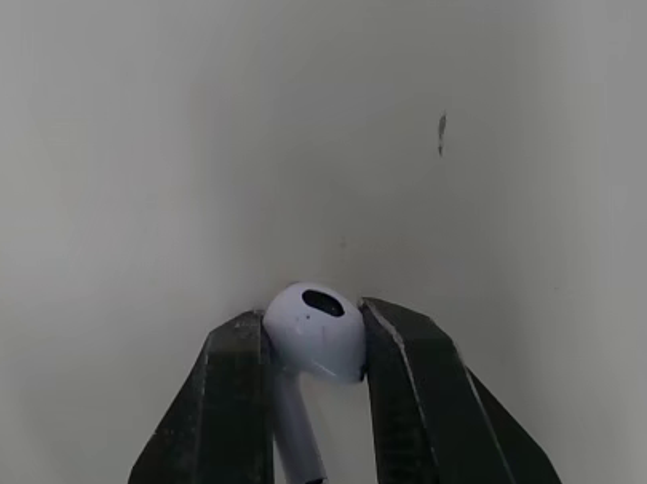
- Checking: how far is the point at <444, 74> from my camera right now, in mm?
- 99 mm
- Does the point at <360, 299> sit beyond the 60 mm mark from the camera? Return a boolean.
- True
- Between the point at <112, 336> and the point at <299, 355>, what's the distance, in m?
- 0.033 m
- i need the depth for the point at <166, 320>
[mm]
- 101 mm
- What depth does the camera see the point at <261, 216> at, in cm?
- 10.0 cm
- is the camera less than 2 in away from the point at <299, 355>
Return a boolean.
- False
